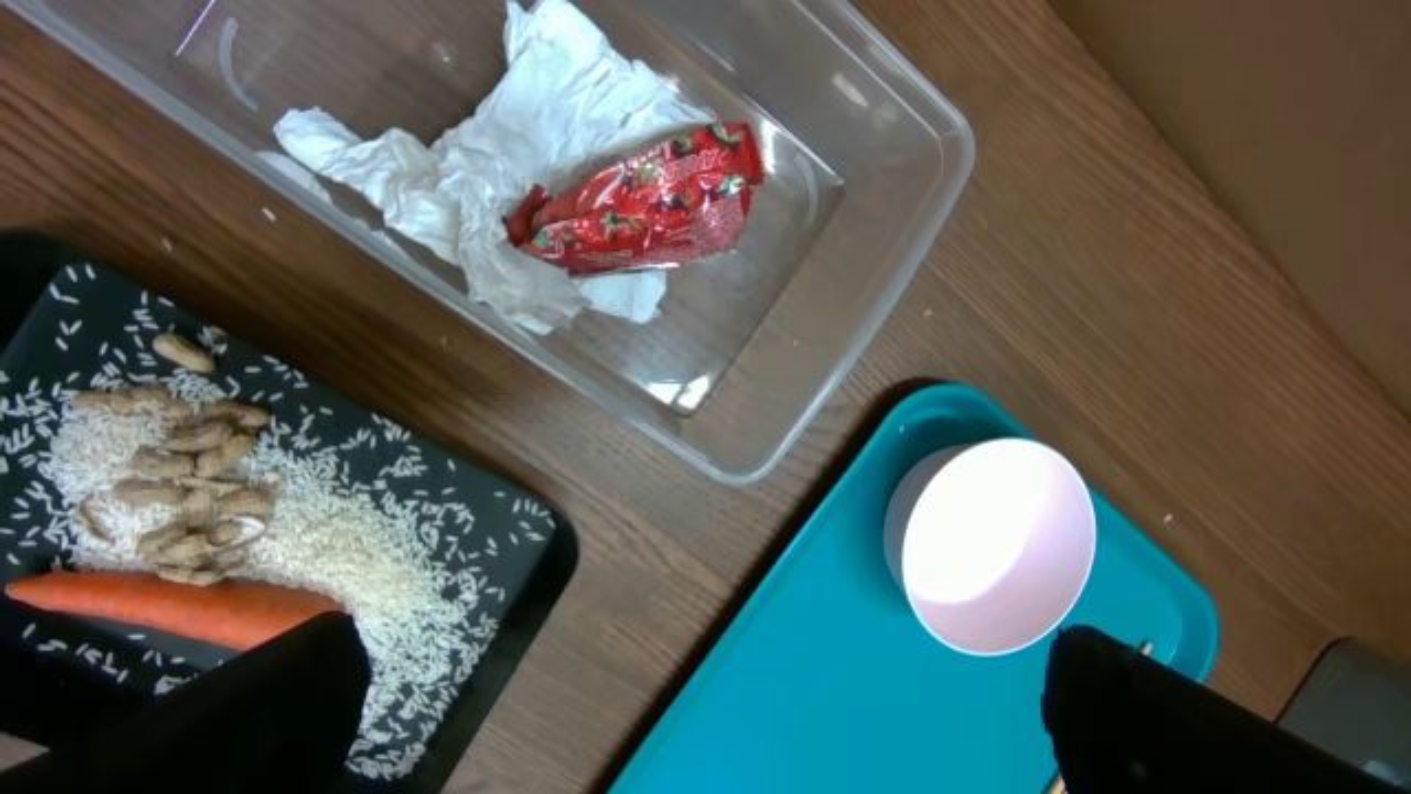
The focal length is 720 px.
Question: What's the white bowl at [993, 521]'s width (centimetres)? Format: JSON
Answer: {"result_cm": 12.0}

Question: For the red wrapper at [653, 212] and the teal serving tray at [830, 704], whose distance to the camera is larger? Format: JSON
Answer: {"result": "teal serving tray"}

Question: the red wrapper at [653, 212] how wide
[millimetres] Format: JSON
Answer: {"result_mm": 47}

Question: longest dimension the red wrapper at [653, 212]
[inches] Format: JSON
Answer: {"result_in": 4.5}

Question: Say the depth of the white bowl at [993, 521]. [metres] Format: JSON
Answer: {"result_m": 0.419}

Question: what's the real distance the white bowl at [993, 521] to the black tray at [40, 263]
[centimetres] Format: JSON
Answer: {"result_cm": 48.4}

